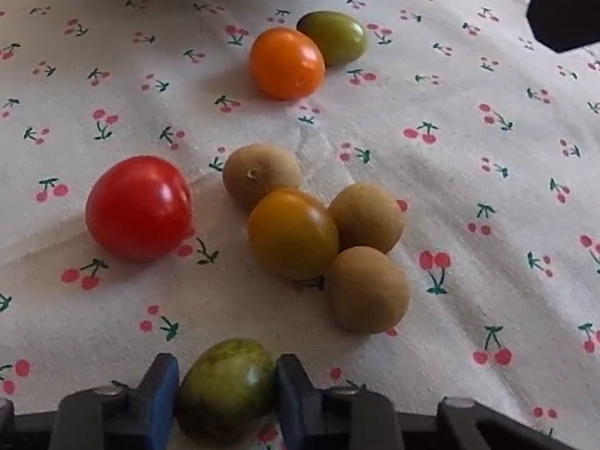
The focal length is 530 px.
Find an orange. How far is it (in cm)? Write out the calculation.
Location: (288, 66)
Opposite edges: (249, 63), (323, 63)
Apparent span = 323 - 249 = 74 px
Physical span: about 3.3 cm
Distance from the camera = focal length * physical span / apparent span = 530 * 3.3 / 74 = 23.6 cm
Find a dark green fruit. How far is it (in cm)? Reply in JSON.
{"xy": [224, 401], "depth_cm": 13.6}
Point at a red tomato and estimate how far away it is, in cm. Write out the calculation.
Location: (136, 214)
Opposite edges: (91, 234), (187, 185)
Apparent span = sqrt((187 - 91)^2 + (234 - 185)^2) = 108 px
Physical span: about 3.7 cm
Distance from the camera = focal length * physical span / apparent span = 530 * 3.7 / 108 = 18.2 cm
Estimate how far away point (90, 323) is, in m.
0.179
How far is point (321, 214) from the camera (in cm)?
17.4
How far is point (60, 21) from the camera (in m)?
0.278
